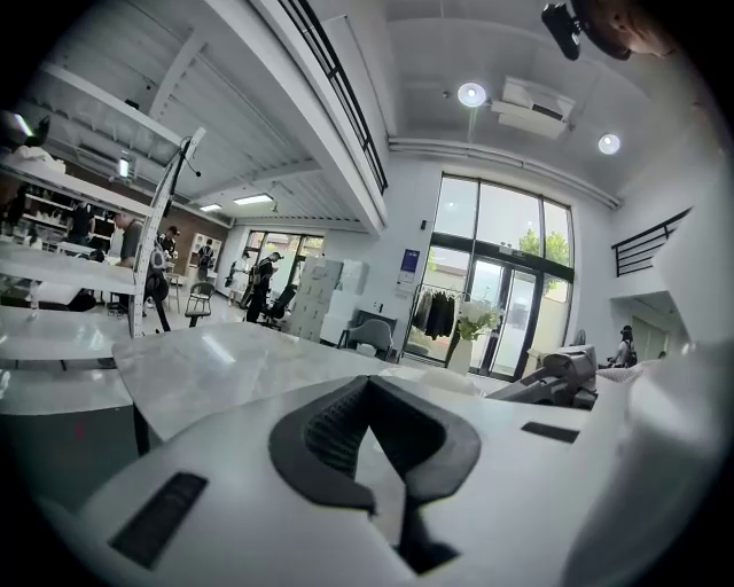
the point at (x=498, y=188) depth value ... 11 ft
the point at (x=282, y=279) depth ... 15 ft
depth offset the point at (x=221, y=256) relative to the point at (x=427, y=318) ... 7 ft
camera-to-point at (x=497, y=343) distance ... 10 ft
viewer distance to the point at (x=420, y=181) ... 12 ft
